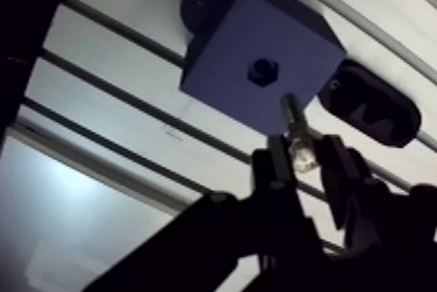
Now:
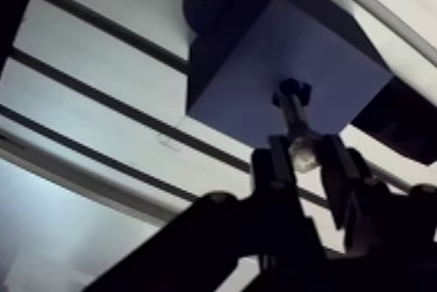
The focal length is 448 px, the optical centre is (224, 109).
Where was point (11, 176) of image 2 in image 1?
[36, 163]
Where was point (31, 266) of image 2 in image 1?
[51, 255]
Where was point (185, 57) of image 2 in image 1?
[183, 55]
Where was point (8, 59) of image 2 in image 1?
[38, 59]
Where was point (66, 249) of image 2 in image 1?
[83, 236]
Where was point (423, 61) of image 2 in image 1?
[391, 55]
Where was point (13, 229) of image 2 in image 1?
[35, 216]
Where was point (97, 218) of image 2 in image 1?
[112, 204]
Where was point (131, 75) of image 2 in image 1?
[140, 71]
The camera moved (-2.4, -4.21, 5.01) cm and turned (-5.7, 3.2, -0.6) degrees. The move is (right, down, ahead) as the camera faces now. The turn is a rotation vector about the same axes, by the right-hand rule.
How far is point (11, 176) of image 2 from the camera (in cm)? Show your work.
Same point in image 1: (36, 163)
Lens distortion: too large to triangulate
Estimated depth ~ 31.3 cm
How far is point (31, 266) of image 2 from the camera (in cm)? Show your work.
Same point in image 1: (51, 255)
Lens distortion: too large to triangulate
Estimated depth ~ 38.4 cm
